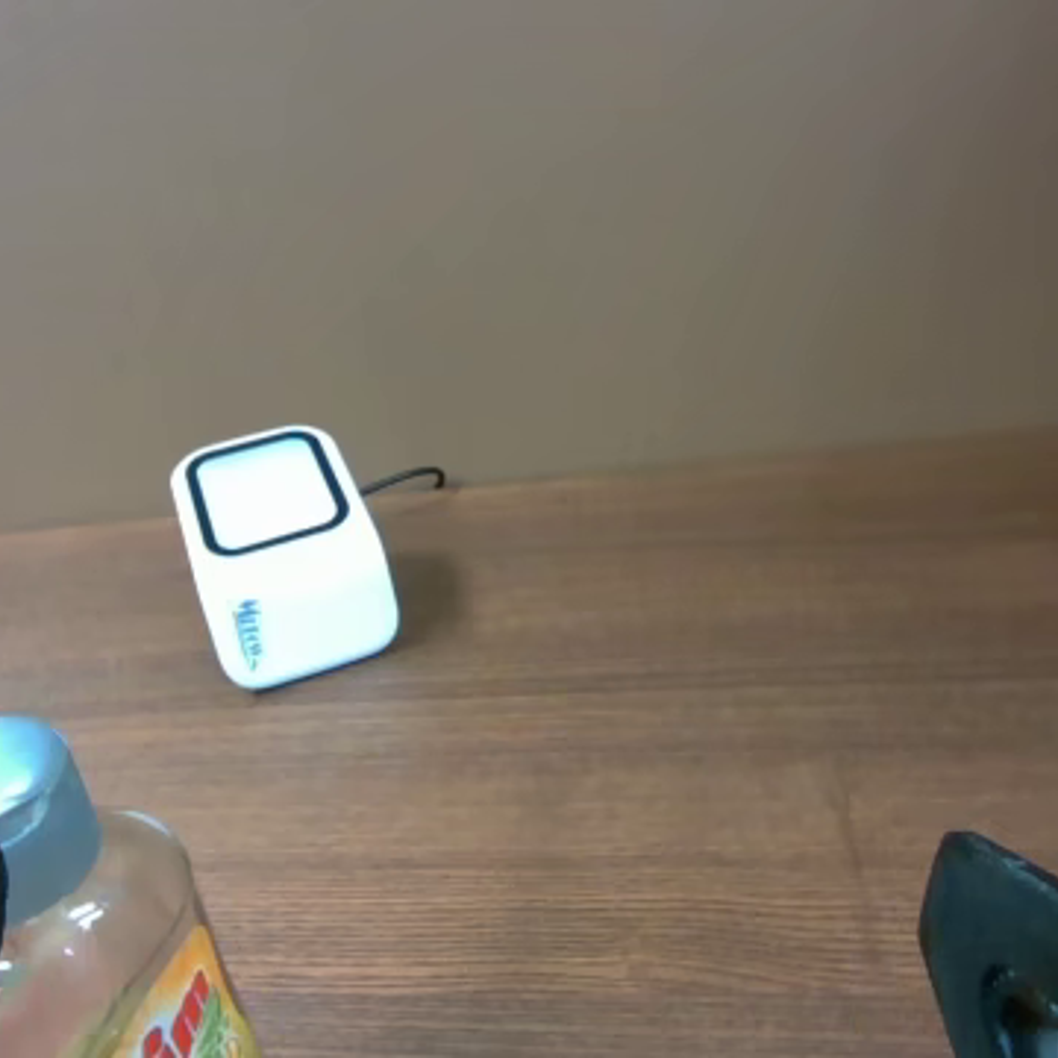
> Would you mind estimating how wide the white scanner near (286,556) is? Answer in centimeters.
around 8.9 cm
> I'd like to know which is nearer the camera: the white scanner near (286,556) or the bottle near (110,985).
the bottle
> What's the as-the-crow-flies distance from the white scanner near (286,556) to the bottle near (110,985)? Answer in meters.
around 0.291 m
